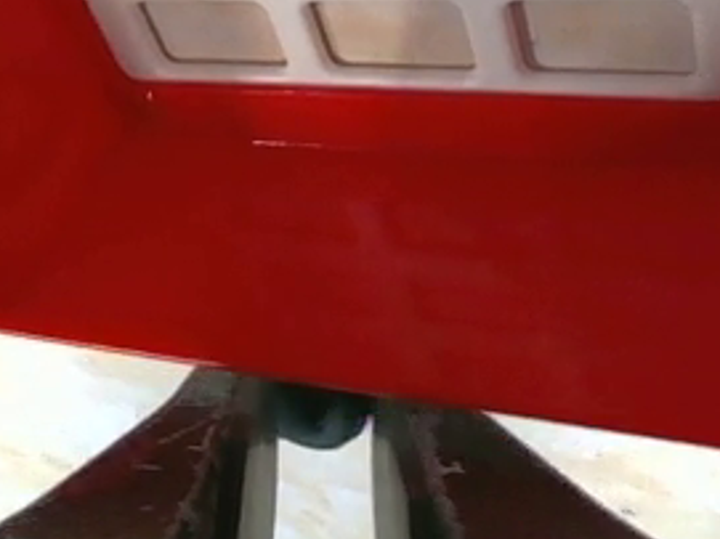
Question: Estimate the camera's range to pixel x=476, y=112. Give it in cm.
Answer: I'd estimate 11.6 cm.

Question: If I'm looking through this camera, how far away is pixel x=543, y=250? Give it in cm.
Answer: It's 10.8 cm away.

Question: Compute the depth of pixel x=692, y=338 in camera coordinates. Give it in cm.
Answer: Looks like 9.7 cm.

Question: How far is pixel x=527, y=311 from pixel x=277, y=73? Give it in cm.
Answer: Close to 3.9 cm.

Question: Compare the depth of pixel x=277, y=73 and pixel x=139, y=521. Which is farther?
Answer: Pixel x=277, y=73.

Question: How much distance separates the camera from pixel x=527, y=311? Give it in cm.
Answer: Roughly 10.4 cm.

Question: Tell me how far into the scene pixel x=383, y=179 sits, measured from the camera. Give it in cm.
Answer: Roughly 12.1 cm from the viewpoint.

